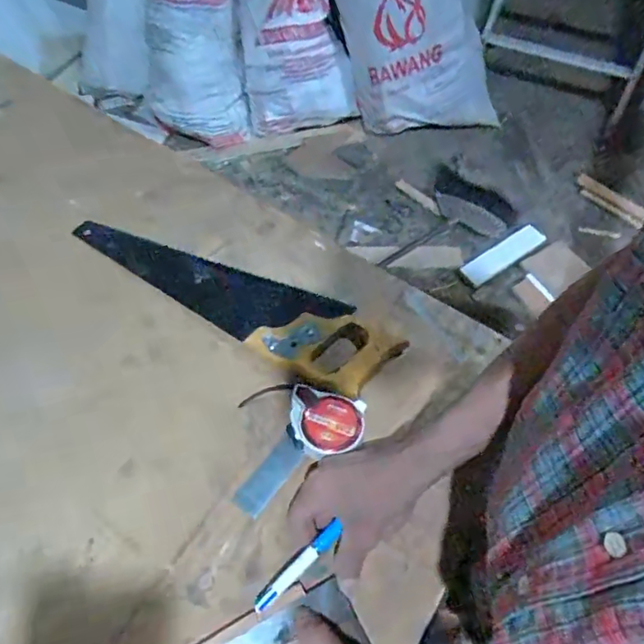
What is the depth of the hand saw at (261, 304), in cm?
62.1
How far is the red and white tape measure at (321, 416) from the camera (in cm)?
53.4
